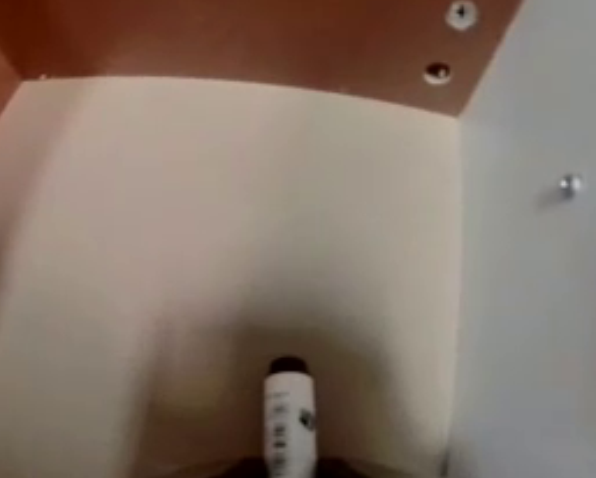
Quick one: the spot at pixel (448, 203) or the spot at pixel (149, 465), which is farther out from the camera? spot at pixel (448, 203)
In terms of distance from the camera, does the spot at pixel (156, 142) exceed the spot at pixel (284, 349)? yes
The spot at pixel (453, 133) is how far from the camera, in cm? 16.0
What's the distance to the spot at pixel (200, 142) from the camera position, in cm? 15.2
So how far away from us is the spot at pixel (369, 189) in this picture, in cm? 14.8
